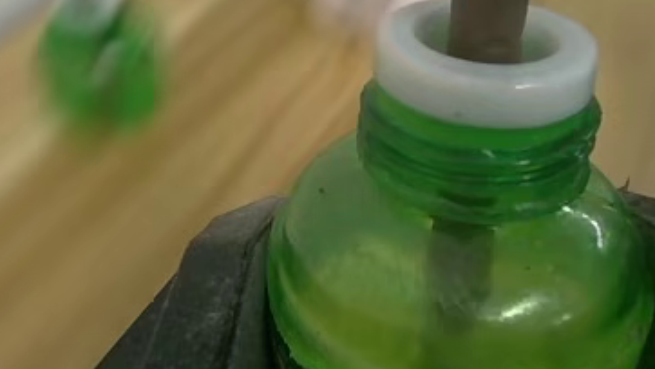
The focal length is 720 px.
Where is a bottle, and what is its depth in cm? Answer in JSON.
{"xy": [464, 302], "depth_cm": 6.8}
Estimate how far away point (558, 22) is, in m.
0.074
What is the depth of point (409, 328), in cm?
6.8
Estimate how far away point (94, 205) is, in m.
0.251
